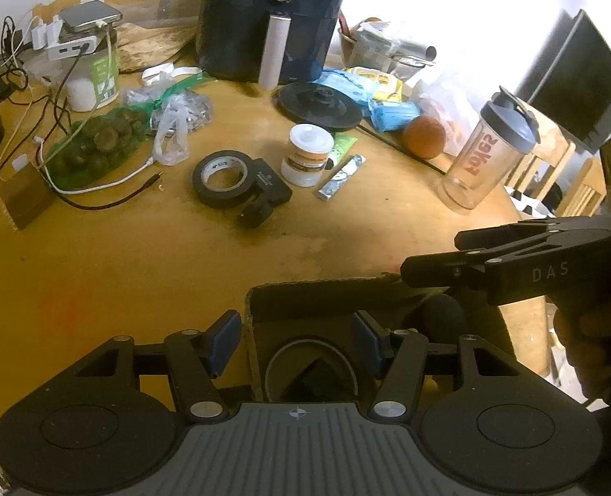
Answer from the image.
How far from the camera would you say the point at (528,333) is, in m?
It's about 0.360 metres away.
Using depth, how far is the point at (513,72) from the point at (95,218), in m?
I get 1.429 metres.
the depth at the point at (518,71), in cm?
I'd say 90.0 centimetres.
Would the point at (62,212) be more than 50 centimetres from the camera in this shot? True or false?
false
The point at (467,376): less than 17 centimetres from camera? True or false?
true
